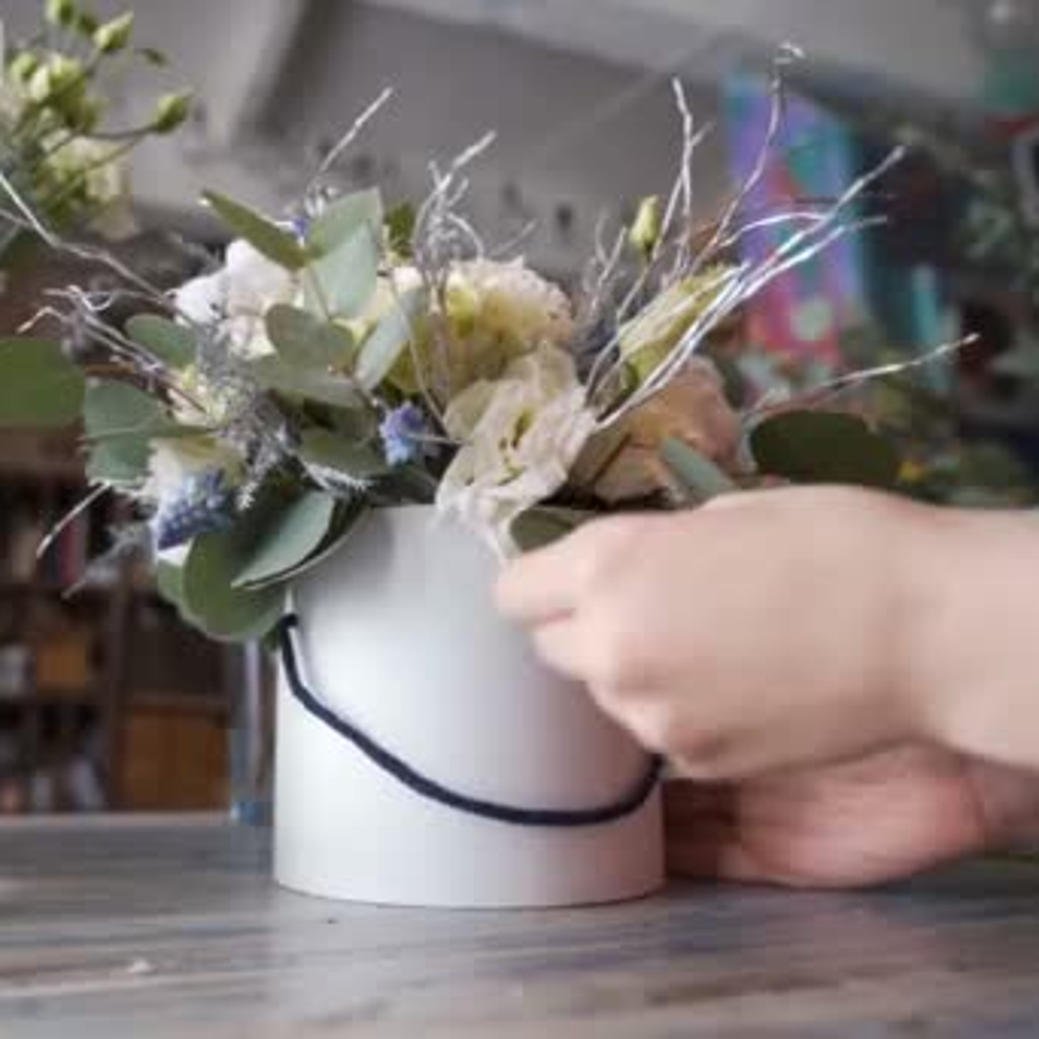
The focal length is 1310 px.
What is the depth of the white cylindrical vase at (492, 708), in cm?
52.2
